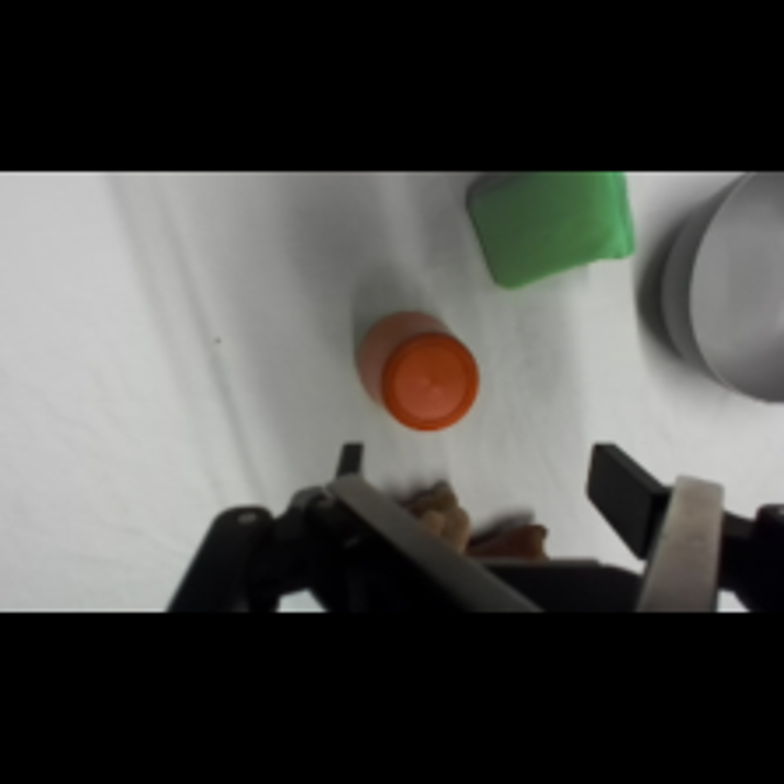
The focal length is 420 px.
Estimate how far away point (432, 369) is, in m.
0.248
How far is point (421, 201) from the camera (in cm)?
31.5
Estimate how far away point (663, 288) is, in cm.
32.2
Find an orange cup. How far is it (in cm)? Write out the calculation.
Location: (411, 365)
Edges: (385, 405), (452, 338)
Apparent size = sqrt((452 - 385)**2 + (405 - 338)**2) = 95 px
Physical size ~ 5.5 cm
Depth = focal length * physical size / apparent size = 420 * 5.5 / 95 = 24.3 cm
